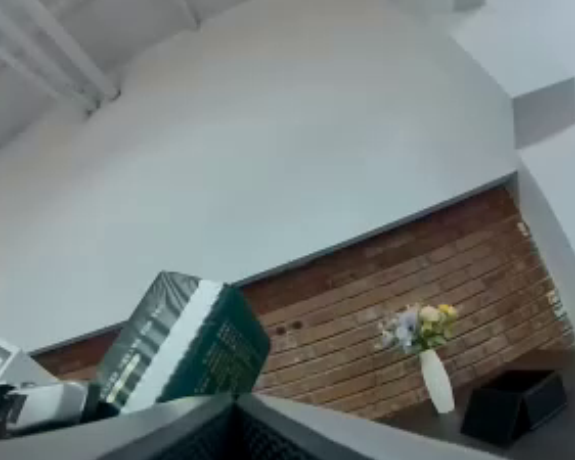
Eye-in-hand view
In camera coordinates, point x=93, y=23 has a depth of 1389 millimeters.
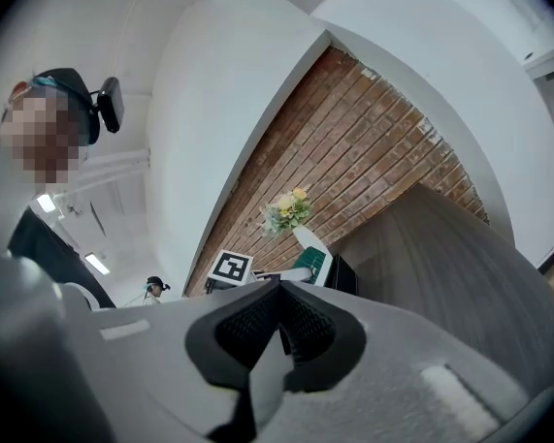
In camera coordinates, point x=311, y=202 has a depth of 711 millimeters.
